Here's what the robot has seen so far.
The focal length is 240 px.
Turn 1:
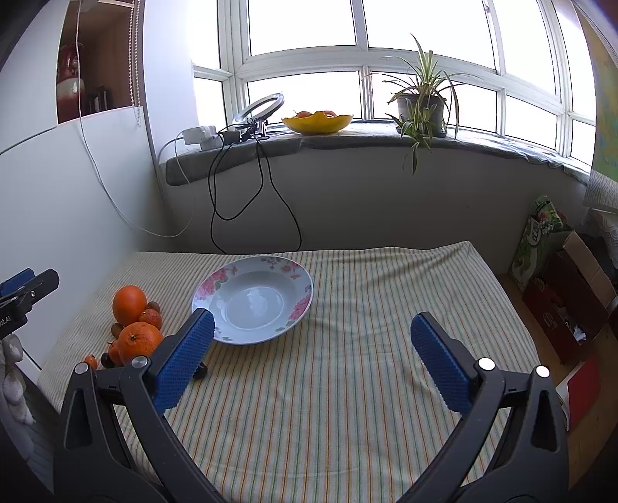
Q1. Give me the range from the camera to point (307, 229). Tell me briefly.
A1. Close to 64.9 centimetres.

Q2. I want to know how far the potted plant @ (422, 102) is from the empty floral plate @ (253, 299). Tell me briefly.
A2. I get 52.2 centimetres.

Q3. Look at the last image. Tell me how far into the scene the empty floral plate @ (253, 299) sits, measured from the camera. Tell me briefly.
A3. The depth is 34.4 centimetres.

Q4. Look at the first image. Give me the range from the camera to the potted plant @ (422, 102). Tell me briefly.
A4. Somewhere near 41.4 centimetres.

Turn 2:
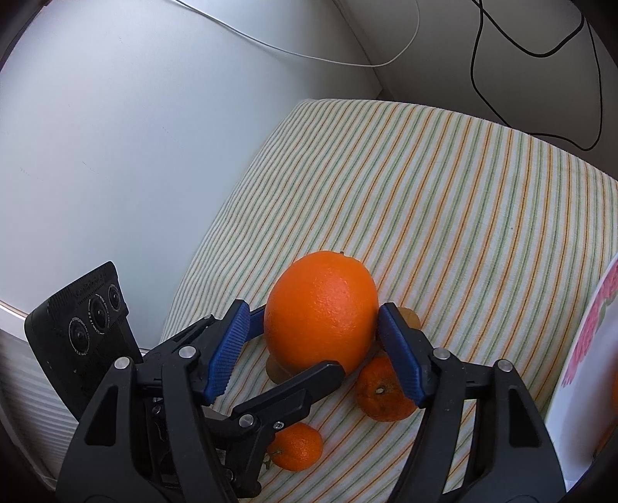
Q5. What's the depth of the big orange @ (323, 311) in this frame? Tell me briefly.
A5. That's 10.1 centimetres.

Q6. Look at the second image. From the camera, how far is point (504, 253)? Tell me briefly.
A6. Close to 9.4 centimetres.

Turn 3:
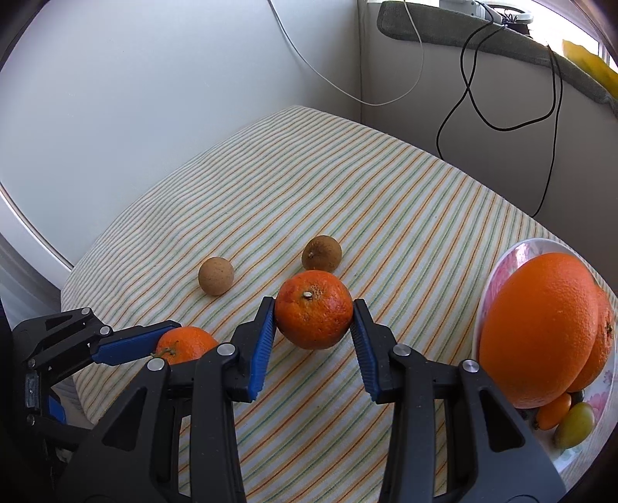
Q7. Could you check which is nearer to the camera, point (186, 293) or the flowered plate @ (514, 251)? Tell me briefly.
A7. The flowered plate @ (514, 251) is closest.

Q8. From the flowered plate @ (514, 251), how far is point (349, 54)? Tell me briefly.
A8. Roughly 44.0 centimetres.

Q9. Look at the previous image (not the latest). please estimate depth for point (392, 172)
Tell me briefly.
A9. I'd say 14.9 centimetres.

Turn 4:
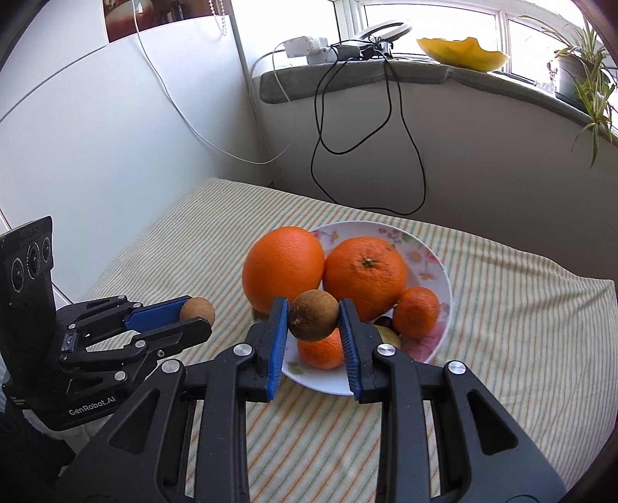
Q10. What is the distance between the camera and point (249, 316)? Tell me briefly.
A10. It's 23.3 centimetres away.

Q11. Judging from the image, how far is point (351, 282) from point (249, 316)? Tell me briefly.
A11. Close to 11.9 centimetres.

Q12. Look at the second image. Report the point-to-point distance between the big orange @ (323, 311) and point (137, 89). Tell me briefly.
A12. They're about 21.9 centimetres apart.

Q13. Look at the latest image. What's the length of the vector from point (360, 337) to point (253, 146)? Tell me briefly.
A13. Best guess: 60.9 centimetres.

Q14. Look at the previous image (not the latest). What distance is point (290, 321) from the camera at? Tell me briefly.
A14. Maybe 10.1 centimetres.

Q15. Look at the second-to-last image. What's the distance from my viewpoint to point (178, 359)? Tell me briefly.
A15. The depth is 9.2 centimetres.

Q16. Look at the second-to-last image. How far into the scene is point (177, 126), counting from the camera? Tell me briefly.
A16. Somewhere near 23.8 centimetres.

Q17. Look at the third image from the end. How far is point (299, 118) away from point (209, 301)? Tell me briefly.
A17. About 20.3 centimetres apart.

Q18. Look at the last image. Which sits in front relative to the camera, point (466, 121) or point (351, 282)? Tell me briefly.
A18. Point (351, 282) is closer to the camera.

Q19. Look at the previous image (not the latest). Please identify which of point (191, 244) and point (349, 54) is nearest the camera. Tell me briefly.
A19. Point (191, 244) sits closer.

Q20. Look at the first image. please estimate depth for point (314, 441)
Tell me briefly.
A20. The depth is 16.8 centimetres.

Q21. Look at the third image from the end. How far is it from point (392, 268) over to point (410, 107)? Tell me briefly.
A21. Looks like 13.6 centimetres.

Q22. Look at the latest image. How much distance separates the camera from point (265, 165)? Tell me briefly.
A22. Somewhere near 64.4 centimetres.

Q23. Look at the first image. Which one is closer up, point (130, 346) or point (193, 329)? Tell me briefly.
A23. Point (193, 329), by the look of it.

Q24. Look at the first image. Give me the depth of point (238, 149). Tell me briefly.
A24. I'd estimate 54.9 centimetres.

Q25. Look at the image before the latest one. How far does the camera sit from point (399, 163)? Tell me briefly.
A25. Looks like 22.4 centimetres.

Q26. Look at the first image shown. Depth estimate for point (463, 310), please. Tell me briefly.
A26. Roughly 27.9 centimetres from the viewpoint.

